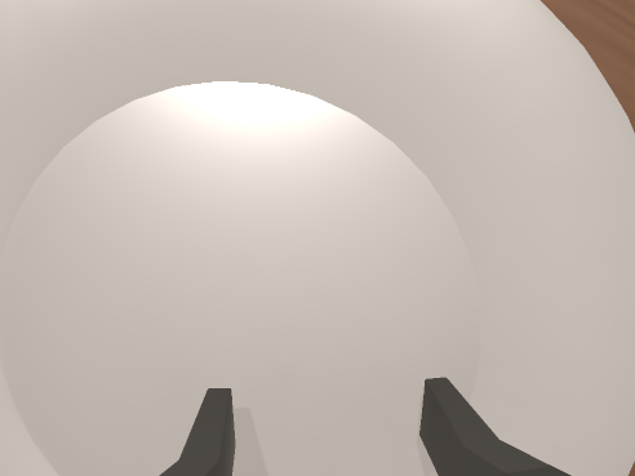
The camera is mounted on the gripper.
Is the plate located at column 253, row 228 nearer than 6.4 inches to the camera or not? Yes.
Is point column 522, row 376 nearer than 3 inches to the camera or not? No.
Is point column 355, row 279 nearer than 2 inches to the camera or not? No.
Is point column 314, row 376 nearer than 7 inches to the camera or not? Yes.
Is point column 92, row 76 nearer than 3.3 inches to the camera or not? No.
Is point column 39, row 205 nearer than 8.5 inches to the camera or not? Yes.
